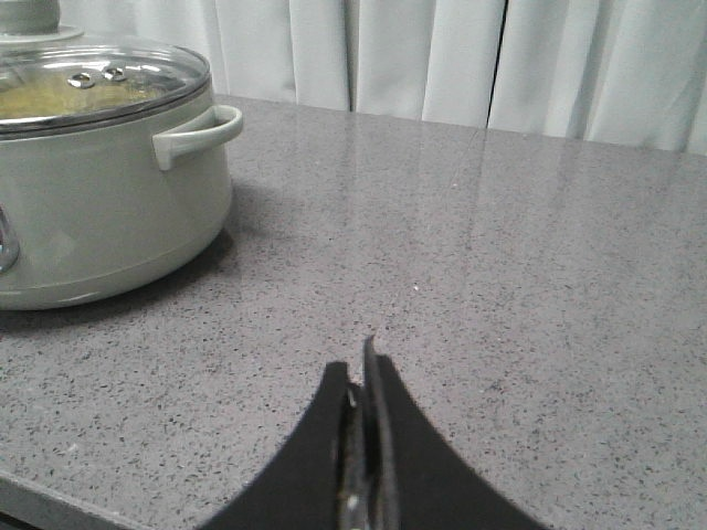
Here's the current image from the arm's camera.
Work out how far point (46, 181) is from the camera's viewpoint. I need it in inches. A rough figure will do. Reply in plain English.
Seen from the camera, point (46, 181) lies at a depth of 13 inches.
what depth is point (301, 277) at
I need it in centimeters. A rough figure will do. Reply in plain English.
The z-distance from the camera to point (301, 277) is 43 centimeters.
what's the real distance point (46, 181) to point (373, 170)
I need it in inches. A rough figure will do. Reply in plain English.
The actual distance between point (46, 181) and point (373, 170) is close to 14 inches.
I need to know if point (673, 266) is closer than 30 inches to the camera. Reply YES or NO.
YES.
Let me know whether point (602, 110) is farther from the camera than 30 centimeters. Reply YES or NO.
YES.
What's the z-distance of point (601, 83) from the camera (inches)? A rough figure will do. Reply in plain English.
From the lens, point (601, 83) is about 27 inches away.
